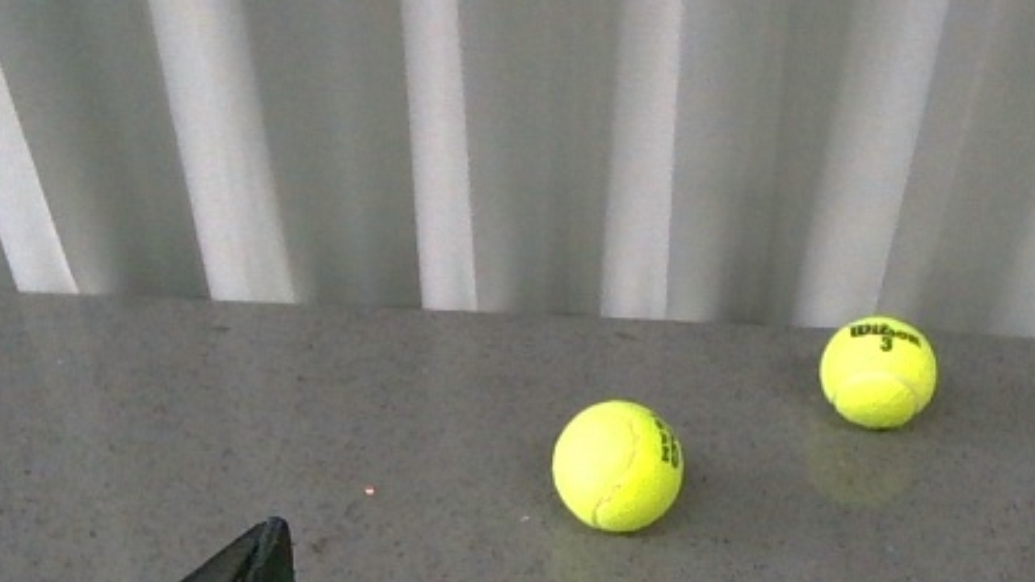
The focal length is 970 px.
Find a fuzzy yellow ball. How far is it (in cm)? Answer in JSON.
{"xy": [876, 362], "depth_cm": 57.4}
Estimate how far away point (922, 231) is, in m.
0.676
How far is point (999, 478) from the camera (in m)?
0.568
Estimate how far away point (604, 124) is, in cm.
64.1
